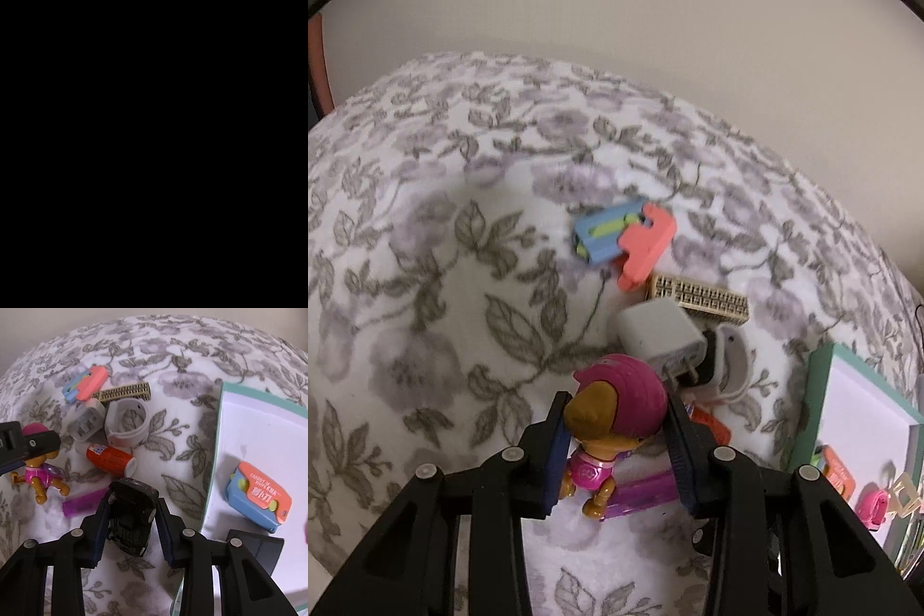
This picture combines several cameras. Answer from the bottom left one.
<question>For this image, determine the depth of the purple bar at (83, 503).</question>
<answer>approx. 15.6 centimetres</answer>
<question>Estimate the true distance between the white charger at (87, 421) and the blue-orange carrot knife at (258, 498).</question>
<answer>approx. 18.0 centimetres</answer>
